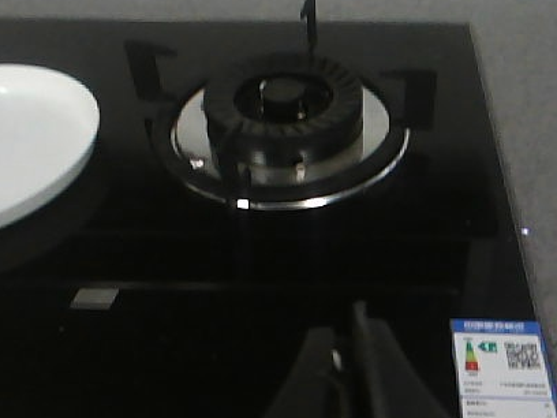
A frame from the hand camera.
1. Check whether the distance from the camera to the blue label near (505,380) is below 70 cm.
yes
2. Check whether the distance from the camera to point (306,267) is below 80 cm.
yes
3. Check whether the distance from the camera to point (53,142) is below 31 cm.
no
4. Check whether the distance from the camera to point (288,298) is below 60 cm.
yes
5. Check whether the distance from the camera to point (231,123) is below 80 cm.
yes
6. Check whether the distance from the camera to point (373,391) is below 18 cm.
yes
